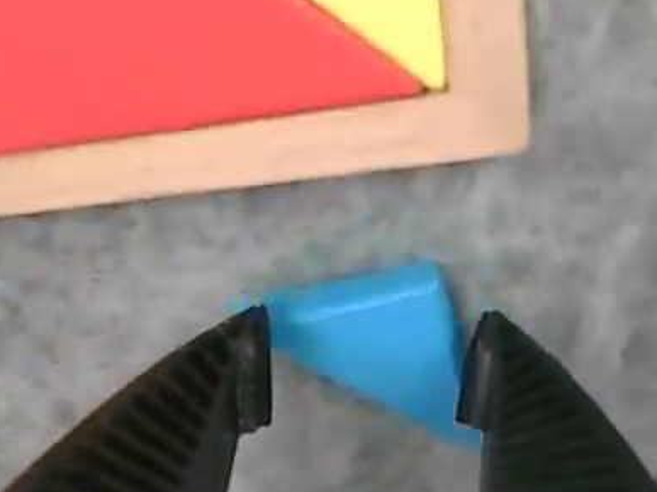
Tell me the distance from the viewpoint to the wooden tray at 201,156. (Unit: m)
0.108 meters.
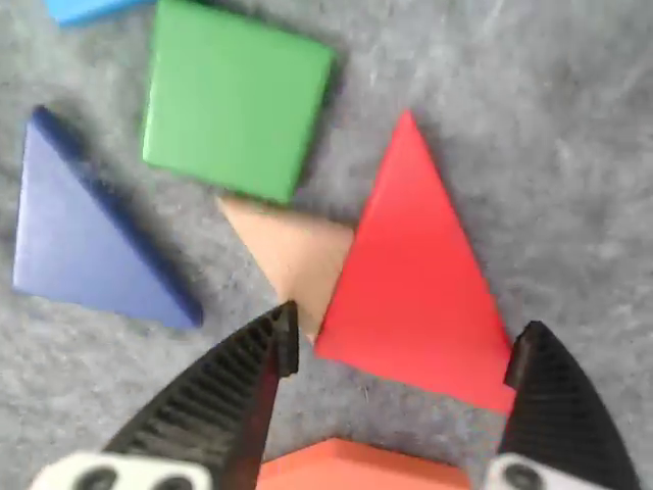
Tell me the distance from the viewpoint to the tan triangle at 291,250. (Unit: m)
0.117 meters.
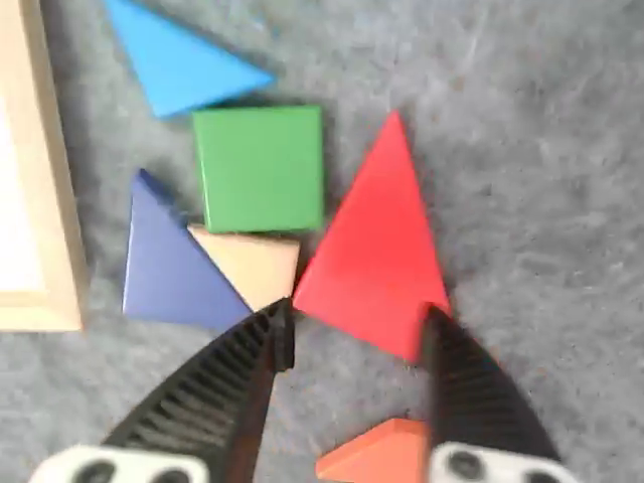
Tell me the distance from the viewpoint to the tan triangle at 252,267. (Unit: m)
0.140 meters.
